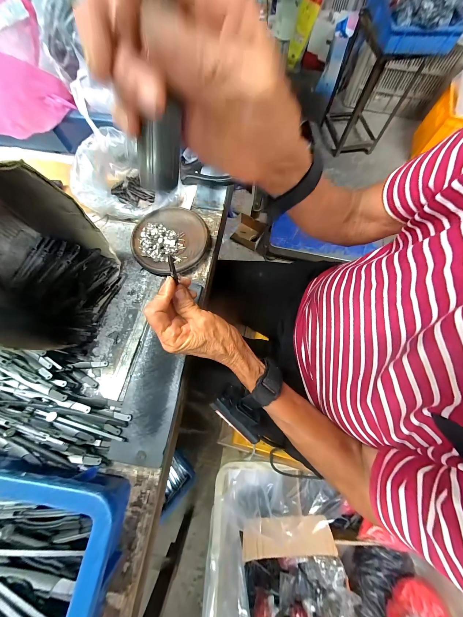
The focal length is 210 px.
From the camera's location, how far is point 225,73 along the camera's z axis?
3.90 inches

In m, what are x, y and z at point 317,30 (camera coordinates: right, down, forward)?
(0.594, -1.914, 1.458)

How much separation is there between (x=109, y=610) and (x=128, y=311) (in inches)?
11.38

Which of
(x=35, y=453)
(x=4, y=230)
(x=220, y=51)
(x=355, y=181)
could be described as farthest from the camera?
(x=355, y=181)

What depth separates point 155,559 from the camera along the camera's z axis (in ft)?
1.734

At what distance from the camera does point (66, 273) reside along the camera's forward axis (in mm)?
276

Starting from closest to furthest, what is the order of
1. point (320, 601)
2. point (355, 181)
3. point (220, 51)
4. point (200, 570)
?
point (220, 51)
point (320, 601)
point (200, 570)
point (355, 181)

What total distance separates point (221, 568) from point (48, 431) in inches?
18.19

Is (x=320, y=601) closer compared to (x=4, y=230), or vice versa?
(x=4, y=230)

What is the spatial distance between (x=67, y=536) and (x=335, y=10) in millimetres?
2661

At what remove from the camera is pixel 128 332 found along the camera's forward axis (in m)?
0.282

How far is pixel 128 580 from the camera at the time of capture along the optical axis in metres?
0.200

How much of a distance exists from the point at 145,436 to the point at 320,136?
1899mm

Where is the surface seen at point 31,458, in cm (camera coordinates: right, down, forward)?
(-20.0, 15.0, 21.2)

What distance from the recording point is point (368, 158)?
1.383 m

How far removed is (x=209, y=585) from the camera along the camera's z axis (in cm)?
43.3

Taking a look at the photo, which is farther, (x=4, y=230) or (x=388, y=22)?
(x=388, y=22)

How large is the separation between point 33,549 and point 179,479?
0.666 meters

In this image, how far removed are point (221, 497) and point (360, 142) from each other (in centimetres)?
176.6

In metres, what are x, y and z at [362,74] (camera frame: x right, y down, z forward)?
(0.848, -1.514, 1.369)

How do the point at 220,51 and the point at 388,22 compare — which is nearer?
the point at 220,51

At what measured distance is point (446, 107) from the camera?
1.049 metres

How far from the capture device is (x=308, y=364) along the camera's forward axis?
30.7cm
